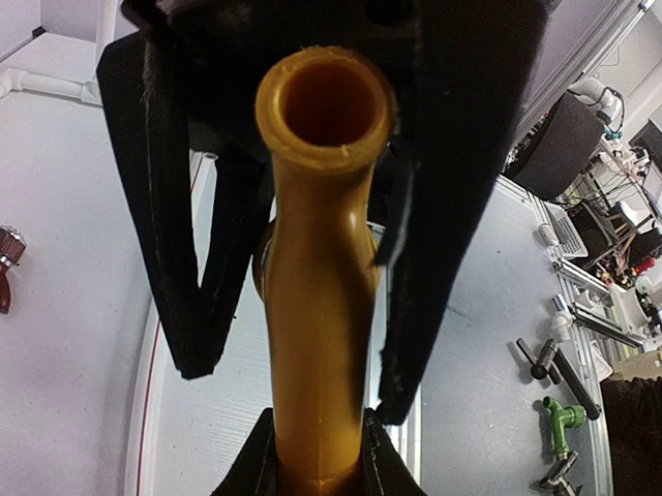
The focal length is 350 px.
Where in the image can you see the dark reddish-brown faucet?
(8, 253)

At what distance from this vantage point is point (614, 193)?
3.176m

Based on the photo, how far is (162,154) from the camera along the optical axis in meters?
0.066

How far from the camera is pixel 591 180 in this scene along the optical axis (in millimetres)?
3306

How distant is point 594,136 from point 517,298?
1.205m

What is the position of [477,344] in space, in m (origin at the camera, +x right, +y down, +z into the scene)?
(0.227, 0.151, 0.468)

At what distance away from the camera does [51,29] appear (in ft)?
1.684

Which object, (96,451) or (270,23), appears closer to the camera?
(270,23)

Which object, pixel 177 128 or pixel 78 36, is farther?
pixel 78 36

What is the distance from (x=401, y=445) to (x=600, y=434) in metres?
0.490

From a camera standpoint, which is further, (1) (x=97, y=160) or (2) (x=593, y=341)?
(2) (x=593, y=341)

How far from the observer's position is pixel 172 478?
0.244 m

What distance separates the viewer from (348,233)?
2.36 inches

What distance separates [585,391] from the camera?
46.7cm

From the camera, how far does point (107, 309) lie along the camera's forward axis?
30.5 centimetres

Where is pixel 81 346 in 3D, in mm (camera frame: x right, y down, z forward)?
(-231, 101, 273)

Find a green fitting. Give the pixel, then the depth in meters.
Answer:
[559, 419], 0.414 meters

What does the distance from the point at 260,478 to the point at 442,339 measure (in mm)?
429

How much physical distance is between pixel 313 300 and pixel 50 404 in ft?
1.079
